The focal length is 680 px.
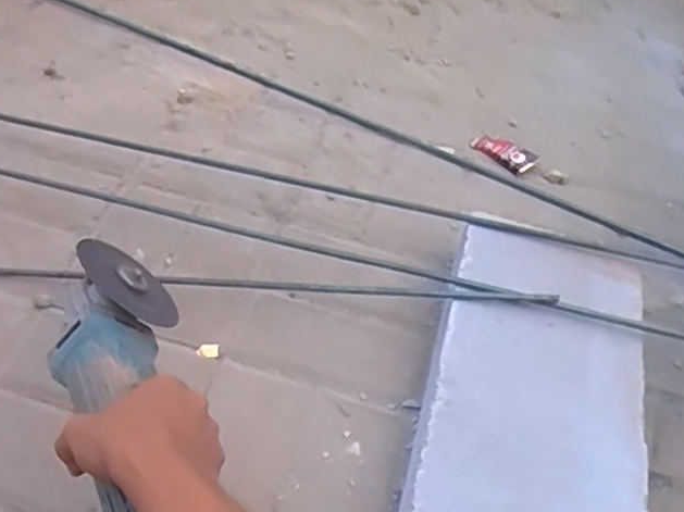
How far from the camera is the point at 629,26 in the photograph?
3.675 ft

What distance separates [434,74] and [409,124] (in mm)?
110

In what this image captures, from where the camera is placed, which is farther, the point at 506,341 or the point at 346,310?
the point at 346,310

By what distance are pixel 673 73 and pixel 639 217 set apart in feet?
1.02

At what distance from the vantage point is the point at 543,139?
95.2cm

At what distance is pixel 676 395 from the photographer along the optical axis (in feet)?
2.41

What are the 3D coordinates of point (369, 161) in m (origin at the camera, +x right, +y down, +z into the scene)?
(0.034, -0.121, 0.885)

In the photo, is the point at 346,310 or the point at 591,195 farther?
the point at 591,195

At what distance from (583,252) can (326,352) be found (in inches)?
11.78

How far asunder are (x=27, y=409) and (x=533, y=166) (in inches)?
26.53

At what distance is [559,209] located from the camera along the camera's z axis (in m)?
0.88

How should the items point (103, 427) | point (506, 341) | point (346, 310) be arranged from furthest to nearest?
1. point (346, 310)
2. point (506, 341)
3. point (103, 427)

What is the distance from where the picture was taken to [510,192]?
0.88 m

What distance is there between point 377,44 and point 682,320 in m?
0.56

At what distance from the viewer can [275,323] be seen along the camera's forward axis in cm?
72.4

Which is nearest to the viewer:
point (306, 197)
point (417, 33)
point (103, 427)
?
point (103, 427)

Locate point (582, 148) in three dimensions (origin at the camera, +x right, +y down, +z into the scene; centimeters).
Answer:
(32.3, -14.4, 95.0)

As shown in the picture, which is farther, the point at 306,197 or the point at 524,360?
the point at 306,197

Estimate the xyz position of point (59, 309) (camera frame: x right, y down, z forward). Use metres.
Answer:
(-0.300, 0.056, 0.698)

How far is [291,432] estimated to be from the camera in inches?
25.72

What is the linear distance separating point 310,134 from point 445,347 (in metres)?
0.38

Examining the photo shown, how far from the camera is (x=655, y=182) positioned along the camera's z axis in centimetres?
93.0

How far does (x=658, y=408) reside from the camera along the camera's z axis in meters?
0.73
